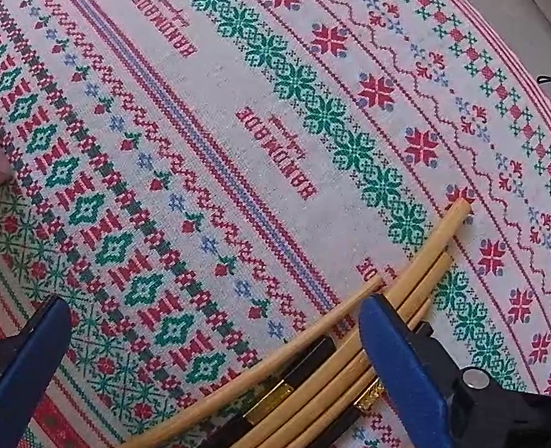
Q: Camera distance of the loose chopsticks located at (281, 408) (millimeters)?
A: approx. 130 mm
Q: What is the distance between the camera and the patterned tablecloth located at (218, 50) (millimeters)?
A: approx. 140 mm
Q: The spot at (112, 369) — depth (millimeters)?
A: approx. 127 mm
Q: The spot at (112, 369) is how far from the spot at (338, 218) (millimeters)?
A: approx. 100 mm
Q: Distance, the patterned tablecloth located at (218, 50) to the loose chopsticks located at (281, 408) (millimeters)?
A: approx. 137 mm
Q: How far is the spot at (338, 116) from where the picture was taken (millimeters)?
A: approx. 143 mm
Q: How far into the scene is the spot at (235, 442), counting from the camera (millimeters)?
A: approx. 128 mm
